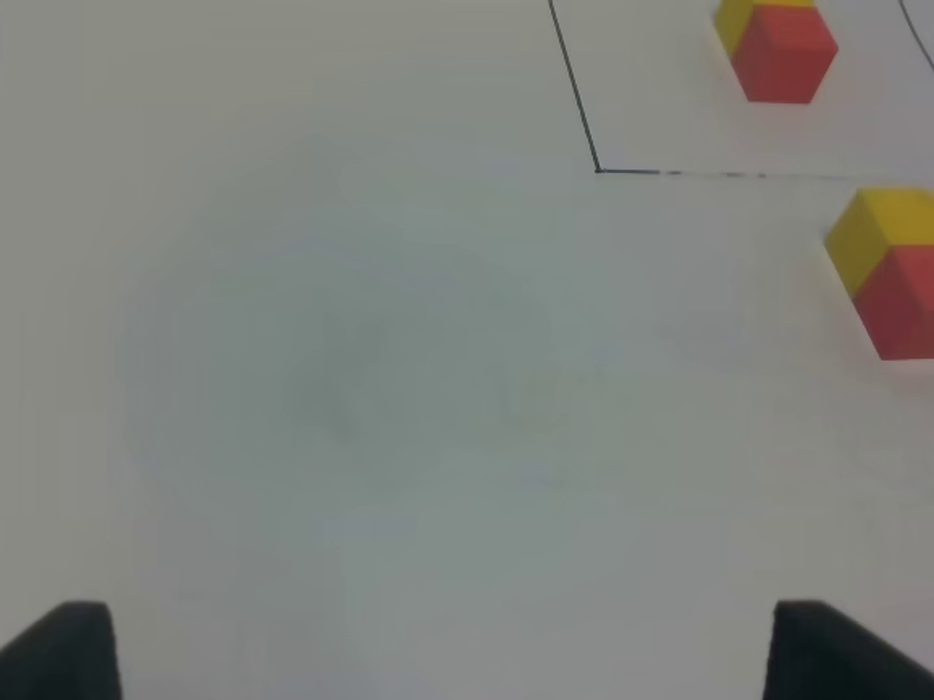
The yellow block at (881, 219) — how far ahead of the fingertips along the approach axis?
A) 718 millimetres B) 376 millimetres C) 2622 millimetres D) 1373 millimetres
B
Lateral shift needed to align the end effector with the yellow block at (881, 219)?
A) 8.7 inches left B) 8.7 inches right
B
